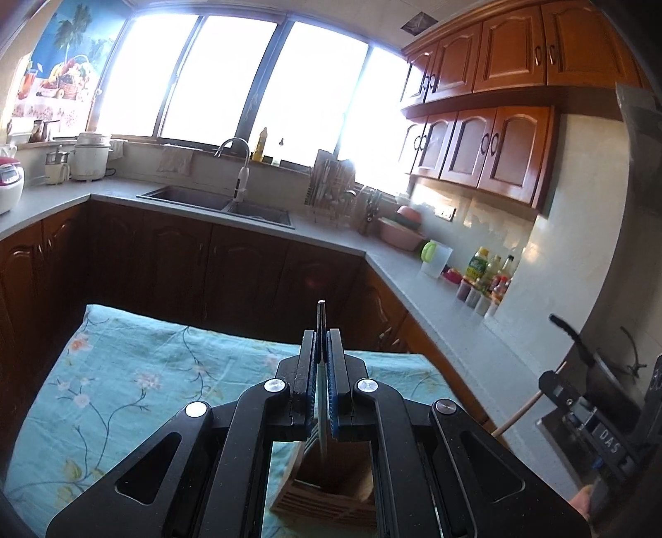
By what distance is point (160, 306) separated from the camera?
1.126 m

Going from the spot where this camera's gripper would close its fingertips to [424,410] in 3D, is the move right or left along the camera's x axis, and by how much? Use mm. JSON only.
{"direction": "right", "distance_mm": 34}

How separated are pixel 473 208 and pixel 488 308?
2.204 ft

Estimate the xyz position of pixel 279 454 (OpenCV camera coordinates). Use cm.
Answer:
(-5.3, 24.6, 27.8)

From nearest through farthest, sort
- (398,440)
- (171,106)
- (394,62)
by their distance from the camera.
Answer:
(398,440) → (171,106) → (394,62)

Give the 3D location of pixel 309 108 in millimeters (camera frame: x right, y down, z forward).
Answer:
(-62, -1135, 1516)

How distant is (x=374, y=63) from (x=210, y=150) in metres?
1.367

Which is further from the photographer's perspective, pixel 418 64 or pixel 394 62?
pixel 394 62

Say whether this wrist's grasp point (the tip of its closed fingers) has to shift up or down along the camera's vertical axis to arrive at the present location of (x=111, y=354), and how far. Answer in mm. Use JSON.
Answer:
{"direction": "down", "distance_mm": 102}

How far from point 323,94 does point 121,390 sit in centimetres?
190.5

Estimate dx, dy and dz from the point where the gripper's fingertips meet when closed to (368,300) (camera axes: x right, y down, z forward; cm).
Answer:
(21.1, 8.8, 93.7)

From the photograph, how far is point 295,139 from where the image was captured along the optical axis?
62.20 inches

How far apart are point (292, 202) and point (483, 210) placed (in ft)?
3.684

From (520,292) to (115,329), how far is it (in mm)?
1105

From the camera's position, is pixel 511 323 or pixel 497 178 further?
pixel 497 178

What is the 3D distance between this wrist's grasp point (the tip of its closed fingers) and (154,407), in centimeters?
31.0

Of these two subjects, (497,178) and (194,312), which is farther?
(194,312)

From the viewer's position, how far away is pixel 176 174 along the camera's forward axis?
4.425 ft

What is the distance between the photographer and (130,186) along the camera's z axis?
1108 mm

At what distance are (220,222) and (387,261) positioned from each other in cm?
76.0

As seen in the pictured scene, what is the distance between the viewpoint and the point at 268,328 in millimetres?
1280

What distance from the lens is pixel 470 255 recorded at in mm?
1188

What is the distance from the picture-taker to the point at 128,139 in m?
1.263

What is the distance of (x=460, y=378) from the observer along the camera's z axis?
0.506 m

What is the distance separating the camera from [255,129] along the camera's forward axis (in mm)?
1509

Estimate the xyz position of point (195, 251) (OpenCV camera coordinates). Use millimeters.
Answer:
(-552, -92, 1056)

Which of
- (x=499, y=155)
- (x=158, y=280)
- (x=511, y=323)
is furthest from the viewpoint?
(x=158, y=280)
